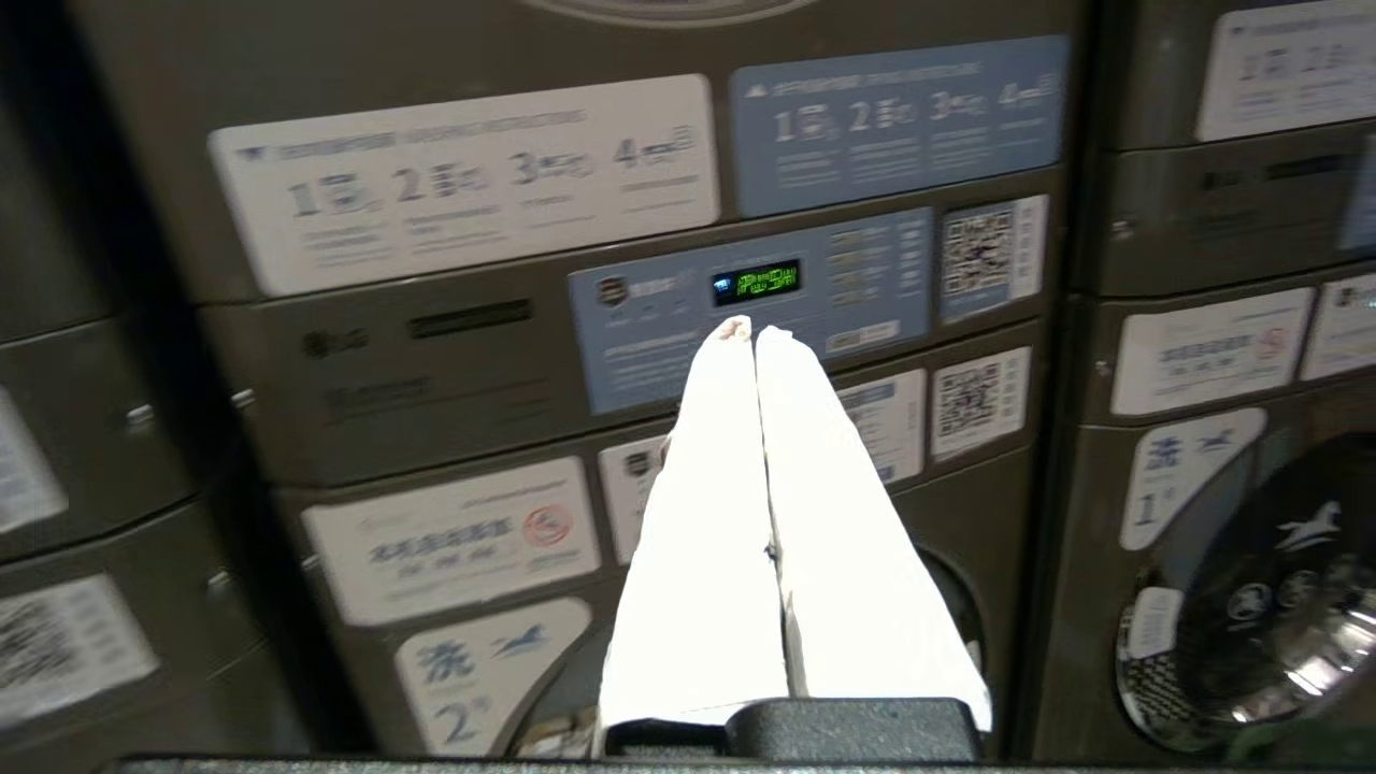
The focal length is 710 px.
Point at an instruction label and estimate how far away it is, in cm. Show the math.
Position in the image: (380, 195)
Opposite edges: (233, 214), (715, 156)
Size in the image = sqrt((715 - 233)**2 + (214 - 156)**2) = 485 px
Actual size ~ 29.1 cm
Distance = focal length * actual size / size in the image = 710 * 29.1 / 485 = 42.6 cm
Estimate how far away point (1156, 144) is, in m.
0.58
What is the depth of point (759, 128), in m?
0.47
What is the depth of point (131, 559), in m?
0.47
